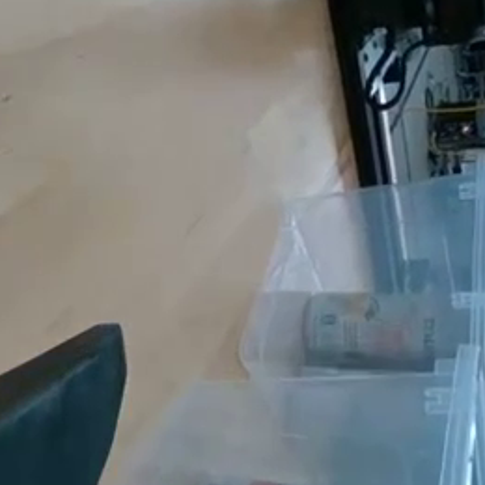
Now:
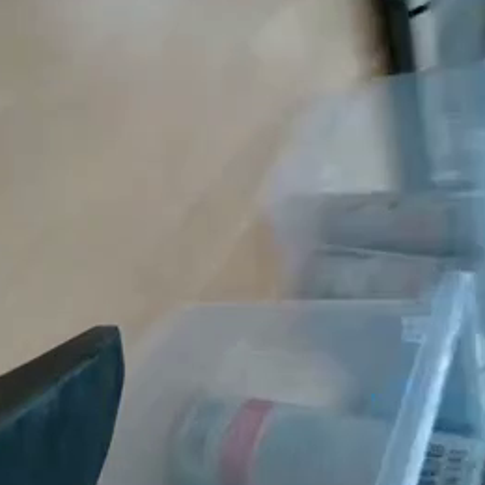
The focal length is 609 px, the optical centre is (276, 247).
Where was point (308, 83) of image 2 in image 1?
[291, 172]
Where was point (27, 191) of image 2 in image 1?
[54, 270]
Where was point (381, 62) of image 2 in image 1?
[350, 154]
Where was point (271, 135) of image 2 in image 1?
[261, 220]
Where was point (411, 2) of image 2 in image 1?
[381, 97]
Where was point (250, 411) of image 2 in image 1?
out of view
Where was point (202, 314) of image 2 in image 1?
[203, 396]
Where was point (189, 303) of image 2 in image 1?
[191, 385]
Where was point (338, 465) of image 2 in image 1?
out of view
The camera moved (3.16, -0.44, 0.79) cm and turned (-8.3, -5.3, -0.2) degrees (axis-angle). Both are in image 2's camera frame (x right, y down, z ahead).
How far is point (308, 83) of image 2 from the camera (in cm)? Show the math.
In image 1: (291, 172)
Lens distortion: small
With the camera's turn undone = (291, 172) rotated by (8.3, 5.3, 0.2) degrees = (349, 79)
Shift in x = 349 − 308 = 41 px
Pixels from centre = 349 − 276 = 73 px
Depth = (focal length × move right − pixels from centre × move ahead) / shift = (609 × 3.16 − 73 × 0.79) / 41 = (1924.44 − 57.67) / 41 = 1866.77 / 41 = 45.5 cm
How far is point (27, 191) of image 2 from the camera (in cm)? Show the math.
In image 1: (54, 270)
Lens distortion: small
With the camera's turn undone = (54, 270) rotated by (8.3, 5.3, 0.2) degrees = (115, 181)
Shift in x = 115 − 27 = 88 px
Pixels from centre = 115 − 276 = -161 px
Depth = (focal length × move right − pixels from centre × move ahead) / shift = (609 × 3.16 − (-161) × 0.79) / 88 = (1924.44 − (-127.19)) / 88 = 2051.63 / 88 = 23.3 cm
